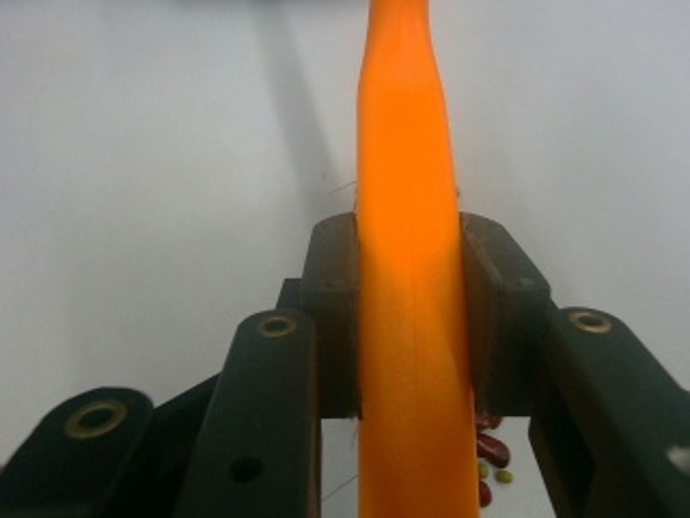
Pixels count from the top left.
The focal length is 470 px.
### Is point (210, 104) or the handle seen at (404, 268) the nearer one?
handle seen at (404, 268)

### please estimate depth for point (326, 456)
Report lengths in inches. Leave out the unit.
6.2

### how far away is point (322, 303) from the camera in this shot
Report lengths in inches. Leave out the unit.
3.0

